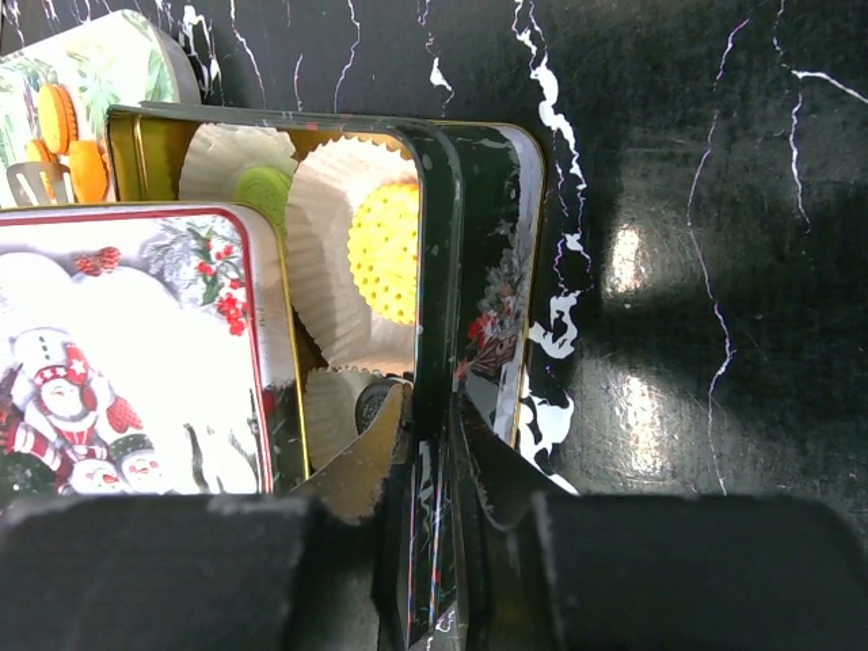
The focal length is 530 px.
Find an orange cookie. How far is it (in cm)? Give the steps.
Position in the image: (58, 128)
Edge pixels: (52, 86), (62, 153)
Size in pixels = √((62 − 52)² + (153 − 86)²) = 68 px
Physical size ≈ 4.5 cm
Distance from the camera = focal length × physical size ÷ size in pixels = 530 × 4.5 ÷ 68 = 35.1 cm
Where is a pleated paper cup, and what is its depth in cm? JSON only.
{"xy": [347, 168], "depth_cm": 17.4}
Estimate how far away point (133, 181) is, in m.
0.21
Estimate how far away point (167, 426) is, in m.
0.18
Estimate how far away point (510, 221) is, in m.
0.14
